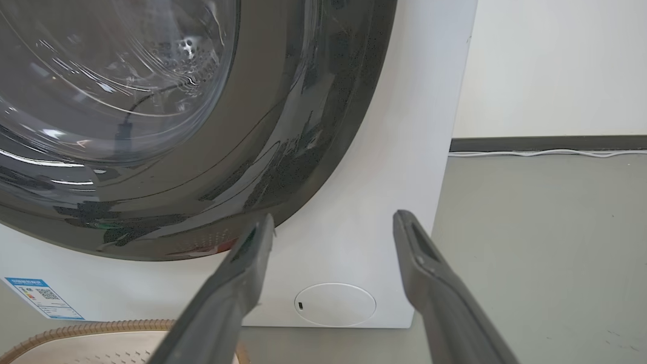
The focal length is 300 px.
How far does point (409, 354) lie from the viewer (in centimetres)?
41.9

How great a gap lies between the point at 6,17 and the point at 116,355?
0.36m

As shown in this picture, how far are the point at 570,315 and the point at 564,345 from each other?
5.3 centimetres

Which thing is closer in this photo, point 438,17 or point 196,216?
point 438,17

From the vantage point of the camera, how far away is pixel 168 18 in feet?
0.73

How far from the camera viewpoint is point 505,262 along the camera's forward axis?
519 millimetres

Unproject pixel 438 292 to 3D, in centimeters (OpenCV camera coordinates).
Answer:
(2.8, 2.7, 7.2)

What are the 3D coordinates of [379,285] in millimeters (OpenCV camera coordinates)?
(69, 127, 369)

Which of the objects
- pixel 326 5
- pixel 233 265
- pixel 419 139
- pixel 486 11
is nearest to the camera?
pixel 233 265

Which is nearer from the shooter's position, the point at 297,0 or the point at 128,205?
the point at 297,0

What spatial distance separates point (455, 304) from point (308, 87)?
142mm

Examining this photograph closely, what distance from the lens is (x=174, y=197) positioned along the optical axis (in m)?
0.26

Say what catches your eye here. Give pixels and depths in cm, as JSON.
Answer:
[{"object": "washer", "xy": [365, 193], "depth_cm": 27.2}, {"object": "blue-edged label", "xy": [43, 299], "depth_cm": 45.7}]

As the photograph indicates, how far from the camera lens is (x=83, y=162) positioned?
0.869 feet

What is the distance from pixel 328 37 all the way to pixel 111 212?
0.26 m

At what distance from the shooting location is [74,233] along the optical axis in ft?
0.95

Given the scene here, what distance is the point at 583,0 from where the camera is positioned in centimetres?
57.1

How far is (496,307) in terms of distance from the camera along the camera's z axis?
1.508ft
